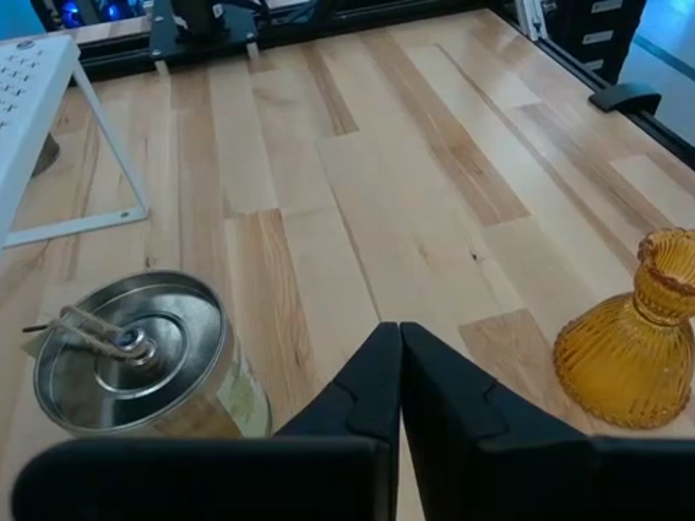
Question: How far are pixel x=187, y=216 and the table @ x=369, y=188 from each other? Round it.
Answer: That's roughly 0.16 metres.

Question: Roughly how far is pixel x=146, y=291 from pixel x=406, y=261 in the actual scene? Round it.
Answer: 0.19 metres or so.

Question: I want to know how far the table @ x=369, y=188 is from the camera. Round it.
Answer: It's about 0.41 metres away.

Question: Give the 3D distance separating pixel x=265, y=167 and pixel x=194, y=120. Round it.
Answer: I get 0.13 metres.

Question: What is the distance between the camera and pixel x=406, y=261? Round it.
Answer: Maybe 0.35 metres.

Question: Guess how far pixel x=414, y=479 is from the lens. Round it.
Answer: 0.24 metres.

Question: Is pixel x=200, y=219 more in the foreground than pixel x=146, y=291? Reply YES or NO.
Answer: NO

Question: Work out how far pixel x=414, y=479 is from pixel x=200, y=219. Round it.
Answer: That's roughly 0.27 metres.

